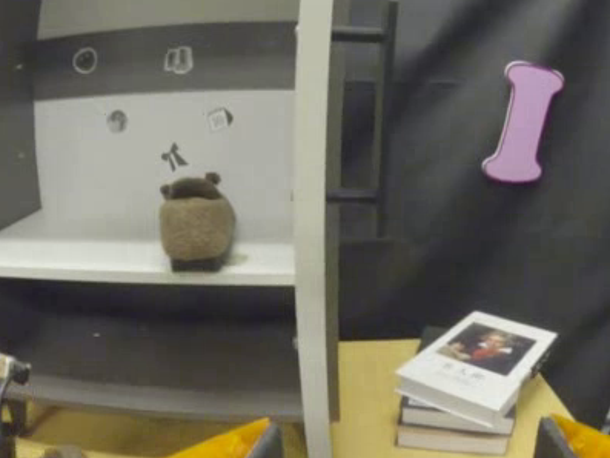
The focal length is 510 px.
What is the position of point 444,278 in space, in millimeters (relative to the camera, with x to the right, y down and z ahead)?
(307, 126, 1044)

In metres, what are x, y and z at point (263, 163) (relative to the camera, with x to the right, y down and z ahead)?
(-0.067, -0.115, 0.762)

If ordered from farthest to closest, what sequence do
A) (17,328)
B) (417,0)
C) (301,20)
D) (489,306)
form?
1. (489,306)
2. (417,0)
3. (17,328)
4. (301,20)

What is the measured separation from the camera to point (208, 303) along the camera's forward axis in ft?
2.743

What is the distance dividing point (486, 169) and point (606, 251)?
0.366m

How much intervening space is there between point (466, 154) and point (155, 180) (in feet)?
2.015

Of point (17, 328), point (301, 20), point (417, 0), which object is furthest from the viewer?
point (417, 0)

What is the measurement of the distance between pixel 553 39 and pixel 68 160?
0.969 m

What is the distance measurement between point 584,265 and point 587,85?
0.468 metres

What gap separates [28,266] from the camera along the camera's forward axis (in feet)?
1.747

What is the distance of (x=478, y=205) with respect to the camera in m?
0.990

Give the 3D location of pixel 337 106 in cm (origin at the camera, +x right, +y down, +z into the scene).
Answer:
(2.8, -13.5, 46.2)

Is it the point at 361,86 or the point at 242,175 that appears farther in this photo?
the point at 361,86

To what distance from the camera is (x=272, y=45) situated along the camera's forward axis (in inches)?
27.54

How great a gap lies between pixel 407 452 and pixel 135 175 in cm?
64.3

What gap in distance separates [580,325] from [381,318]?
49.2 centimetres

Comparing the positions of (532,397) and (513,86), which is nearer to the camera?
(532,397)

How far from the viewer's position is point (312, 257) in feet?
0.822

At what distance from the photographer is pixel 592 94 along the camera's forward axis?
879 mm

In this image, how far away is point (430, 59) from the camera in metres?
0.917

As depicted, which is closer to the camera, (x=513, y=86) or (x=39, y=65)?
(x=39, y=65)

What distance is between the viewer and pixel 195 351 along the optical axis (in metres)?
0.718

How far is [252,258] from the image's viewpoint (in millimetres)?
578
